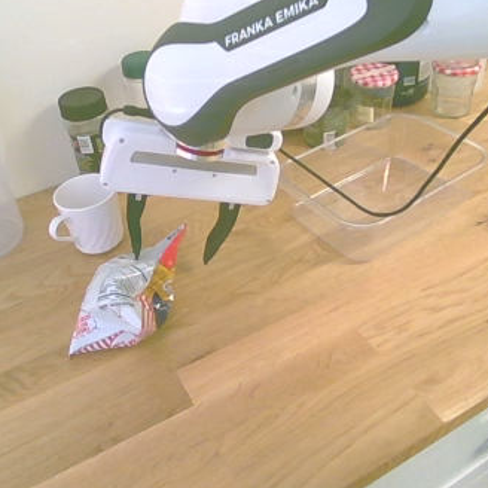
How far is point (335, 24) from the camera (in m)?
0.374
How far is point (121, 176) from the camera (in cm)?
63.9
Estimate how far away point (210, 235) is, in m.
0.723
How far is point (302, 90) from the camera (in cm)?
51.1
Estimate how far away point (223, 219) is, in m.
0.704
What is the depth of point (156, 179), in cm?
65.0
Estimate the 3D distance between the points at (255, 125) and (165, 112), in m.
0.076
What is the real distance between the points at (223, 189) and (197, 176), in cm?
3.6
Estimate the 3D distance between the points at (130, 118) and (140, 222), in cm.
12.7
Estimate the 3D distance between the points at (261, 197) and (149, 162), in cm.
13.6
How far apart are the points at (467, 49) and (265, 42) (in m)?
0.133
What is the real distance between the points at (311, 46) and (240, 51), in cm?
5.9
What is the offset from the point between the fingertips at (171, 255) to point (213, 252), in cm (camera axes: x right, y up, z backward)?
5.2, 0.4, 0.5
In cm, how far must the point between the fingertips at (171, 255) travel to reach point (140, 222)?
7.0
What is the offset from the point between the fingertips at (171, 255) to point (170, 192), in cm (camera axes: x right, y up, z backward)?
0.9, 7.6, 7.0
